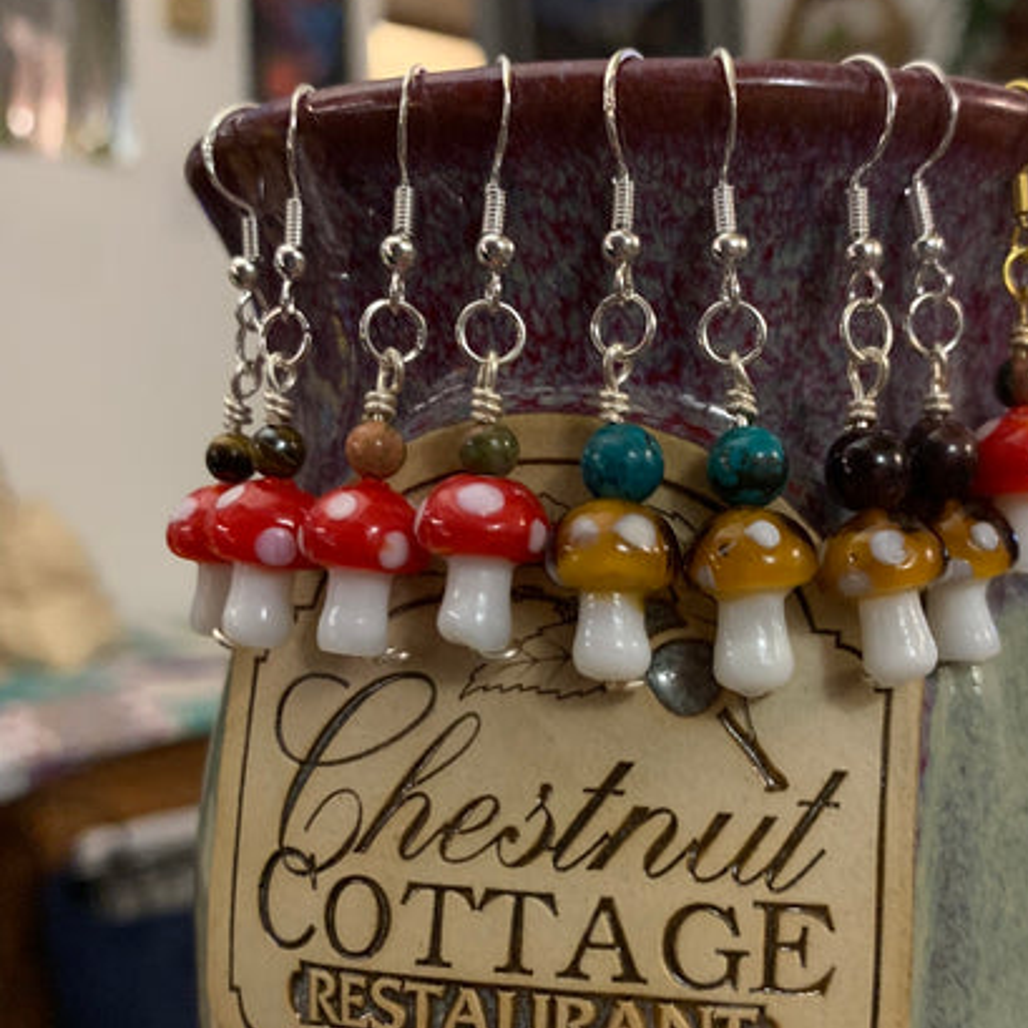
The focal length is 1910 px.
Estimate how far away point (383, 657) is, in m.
0.165
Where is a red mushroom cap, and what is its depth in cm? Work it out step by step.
Position in the image: (483, 519)
Edges: (421, 511), (546, 526)
Apparent size = sqrt((546 - 421)^2 + (526 - 511)^2) = 126 px
Real size ≈ 1.0 cm
Distance from the camera = focal length * real size / apparent size = 1910 * 1.0 / 126 = 15.2 cm
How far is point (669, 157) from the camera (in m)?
0.157
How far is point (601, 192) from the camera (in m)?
0.159
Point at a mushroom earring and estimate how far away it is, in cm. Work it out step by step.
Position in the image: (745, 476)
Edges: (720, 49), (760, 697)
Apparent size = sqrt((760 - 720)^2 + (697 - 49)^2) = 649 px
Real size ≈ 5.3 cm
Distance from the camera = focal length * real size / apparent size = 1910 * 5.3 / 649 = 15.6 cm
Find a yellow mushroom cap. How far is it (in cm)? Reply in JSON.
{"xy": [880, 556], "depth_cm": 15.6}
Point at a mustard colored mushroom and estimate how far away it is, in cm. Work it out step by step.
Position in the image: (752, 594)
Edges: (752, 506), (752, 697)
Apparent size = 697 - 506 = 191 px
Real size ≈ 1.5 cm
Distance from the camera = focal length * real size / apparent size = 1910 * 1.5 / 191 = 15.0 cm
